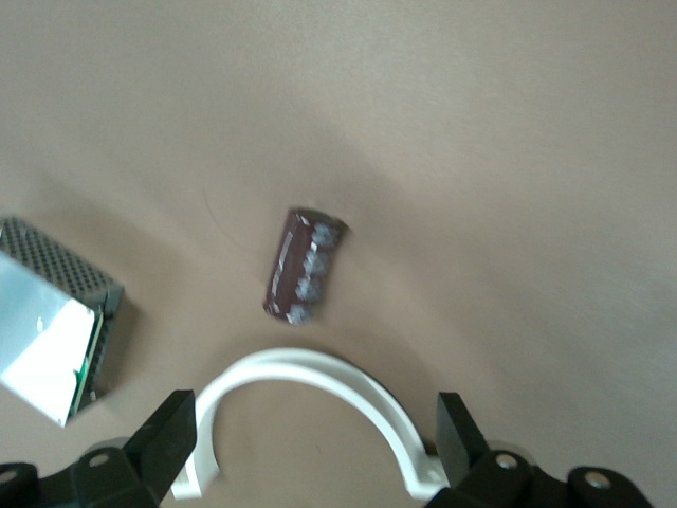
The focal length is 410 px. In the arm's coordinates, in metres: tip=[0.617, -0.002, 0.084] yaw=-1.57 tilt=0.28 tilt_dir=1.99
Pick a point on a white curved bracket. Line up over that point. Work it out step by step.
White curved bracket: pixel (334, 376)
Going straight down, the gripper lands at: (362, 331)
Gap right in the image ≈ -0.014 m
Gap up in the image ≈ -0.023 m
Image right, in the arm's axes = (cos(yaw), sin(yaw)) = (cos(-1.57), sin(-1.57)) = (0.001, -1.000)
Image up, in the arm's axes = (-sin(yaw), cos(yaw)) = (1.000, 0.001)
Move = gap right · image right + gap up · image up = -0.014 · (0.001, -1.000) + (-0.023) · (1.000, 0.001) = (-0.023, 0.014) m
New position = tip + move = (0.617, -0.002) + (-0.023, 0.014) = (0.594, 0.012) m
Distance to move = √((-0.023)² + 0.014²) = 0.027 m
Lined up to begin with (within 0.02 m)? 0.027 ≥ 0.02, so no
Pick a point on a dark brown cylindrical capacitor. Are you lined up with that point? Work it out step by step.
Dark brown cylindrical capacitor: pixel (313, 233)
Going straight down, the gripper lands at: (362, 331)
Gap right in the image ≈ -0.019 m
Gap up in the image ≈ 0.064 m
Image right, in the arm's axes = (cos(yaw), sin(yaw)) = (cos(-1.57), sin(-1.57)) = (0.001, -1.000)
Image up, in the arm's axes = (-sin(yaw), cos(yaw)) = (1.000, 0.001)
Move = gap right · image right + gap up · image up = -0.019 · (0.001, -1.000) + 0.064 · (1.000, 0.001) = (0.064, 0.019) m
New position = tip + move = (0.617, -0.002) + (0.064, 0.019) = (0.681, 0.017) m
Distance to move = √(0.064² + 0.019²) = 0.067 m
Lined up (within 0.02 m)? 0.067 ≥ 0.02, so no
